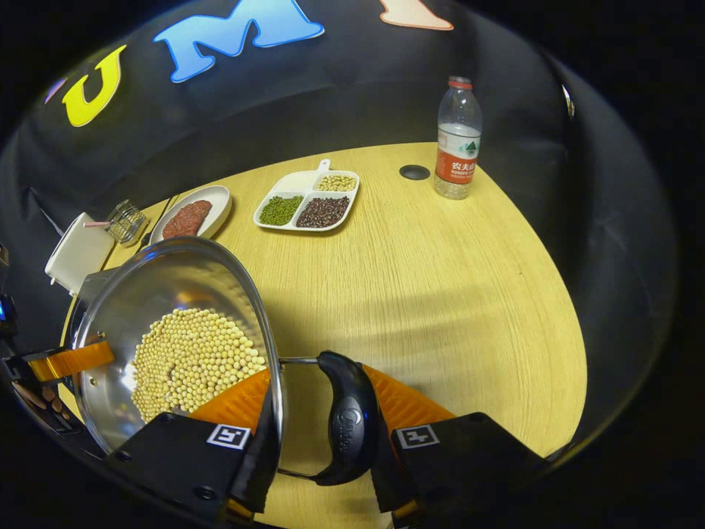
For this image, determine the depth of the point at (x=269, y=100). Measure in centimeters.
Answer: Around 37.5 centimeters.
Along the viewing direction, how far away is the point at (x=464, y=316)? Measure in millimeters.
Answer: Around 228 millimeters.
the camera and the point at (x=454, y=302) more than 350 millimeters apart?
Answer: No.
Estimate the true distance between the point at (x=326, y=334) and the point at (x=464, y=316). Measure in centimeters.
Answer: Around 15.0 centimeters.
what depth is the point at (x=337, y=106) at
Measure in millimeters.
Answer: Around 410 millimeters.
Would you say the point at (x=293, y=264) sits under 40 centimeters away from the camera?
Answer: Yes.
